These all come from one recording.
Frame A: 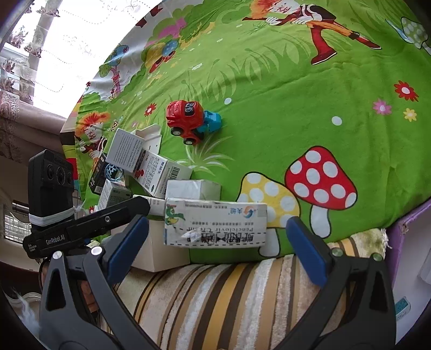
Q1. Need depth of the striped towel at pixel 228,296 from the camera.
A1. 0.089 m

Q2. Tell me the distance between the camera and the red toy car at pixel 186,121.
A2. 0.156 m

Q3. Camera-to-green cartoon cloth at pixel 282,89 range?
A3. 0.150 m

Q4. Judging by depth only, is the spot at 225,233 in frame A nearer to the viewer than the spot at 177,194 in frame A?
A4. yes

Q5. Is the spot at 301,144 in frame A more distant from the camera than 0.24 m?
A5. no

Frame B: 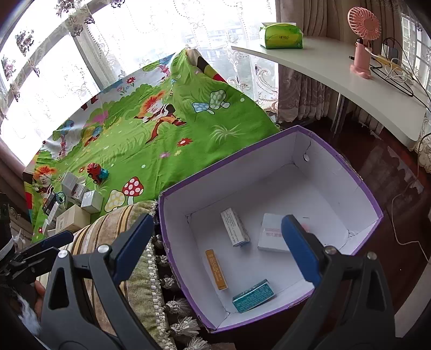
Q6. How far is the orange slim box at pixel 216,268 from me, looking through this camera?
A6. 0.264 m

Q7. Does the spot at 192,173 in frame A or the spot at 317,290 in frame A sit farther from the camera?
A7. the spot at 192,173 in frame A

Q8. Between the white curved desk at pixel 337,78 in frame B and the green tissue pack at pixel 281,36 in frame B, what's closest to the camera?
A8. the white curved desk

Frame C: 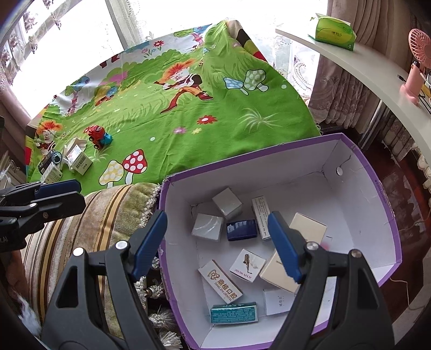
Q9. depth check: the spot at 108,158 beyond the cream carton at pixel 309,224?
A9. yes

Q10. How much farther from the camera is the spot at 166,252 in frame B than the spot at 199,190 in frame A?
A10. 0.072 m

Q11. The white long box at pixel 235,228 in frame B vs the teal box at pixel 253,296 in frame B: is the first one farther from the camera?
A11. yes

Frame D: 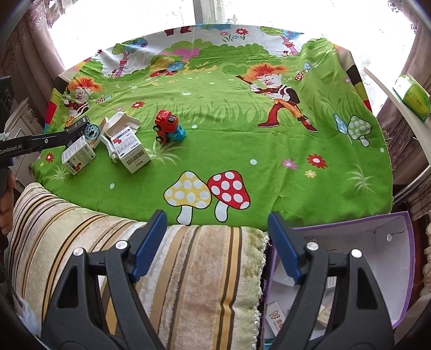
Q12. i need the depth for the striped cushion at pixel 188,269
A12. 0.111 m

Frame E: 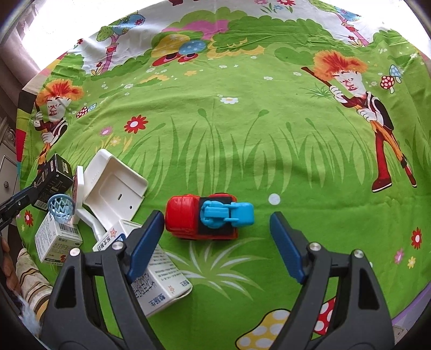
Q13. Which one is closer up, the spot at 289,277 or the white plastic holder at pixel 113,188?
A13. the spot at 289,277

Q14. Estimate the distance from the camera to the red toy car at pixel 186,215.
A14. 0.105 m

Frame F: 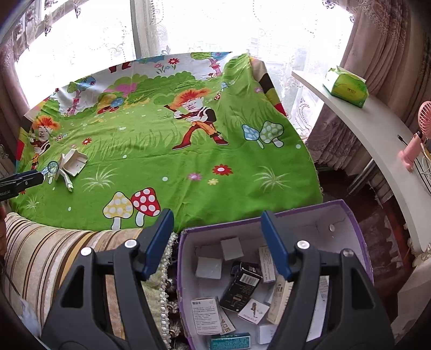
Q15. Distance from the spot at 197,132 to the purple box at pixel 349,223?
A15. 0.380 m

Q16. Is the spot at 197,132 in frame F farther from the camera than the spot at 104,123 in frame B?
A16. no

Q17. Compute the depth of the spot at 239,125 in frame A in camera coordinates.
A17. 0.168 m

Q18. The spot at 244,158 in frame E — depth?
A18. 0.147 m

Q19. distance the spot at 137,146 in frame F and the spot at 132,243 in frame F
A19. 0.317 m

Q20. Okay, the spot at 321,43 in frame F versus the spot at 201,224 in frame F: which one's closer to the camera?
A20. the spot at 201,224 in frame F

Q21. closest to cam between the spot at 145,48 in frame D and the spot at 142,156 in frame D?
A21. the spot at 142,156 in frame D

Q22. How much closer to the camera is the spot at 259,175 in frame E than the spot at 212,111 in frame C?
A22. 0.160 m

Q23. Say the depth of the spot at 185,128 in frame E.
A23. 0.176 m

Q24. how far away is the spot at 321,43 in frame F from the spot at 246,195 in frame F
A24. 0.736 m

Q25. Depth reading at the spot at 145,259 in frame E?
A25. 0.076 m

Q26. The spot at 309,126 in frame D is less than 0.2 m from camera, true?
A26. no

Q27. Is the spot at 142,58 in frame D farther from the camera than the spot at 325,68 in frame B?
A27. yes

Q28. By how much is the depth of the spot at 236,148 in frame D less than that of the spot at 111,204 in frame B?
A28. 0.042 m

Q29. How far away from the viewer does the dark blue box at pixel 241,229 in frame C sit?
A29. 0.254 m

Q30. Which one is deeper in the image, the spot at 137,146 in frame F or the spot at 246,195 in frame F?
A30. the spot at 137,146 in frame F

